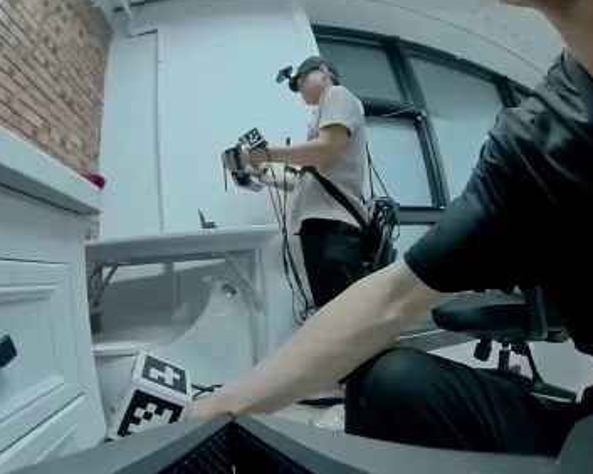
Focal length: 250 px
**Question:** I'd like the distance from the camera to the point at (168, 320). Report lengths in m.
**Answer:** About 0.872 metres

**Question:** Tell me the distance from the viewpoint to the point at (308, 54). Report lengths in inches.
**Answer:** About 60.1 inches

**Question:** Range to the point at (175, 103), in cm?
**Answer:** About 128.7 centimetres

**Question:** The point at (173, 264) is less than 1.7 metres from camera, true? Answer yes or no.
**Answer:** Yes

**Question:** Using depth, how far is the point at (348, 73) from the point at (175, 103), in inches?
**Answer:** About 54.8 inches

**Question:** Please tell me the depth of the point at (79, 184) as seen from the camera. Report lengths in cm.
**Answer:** About 30.3 centimetres

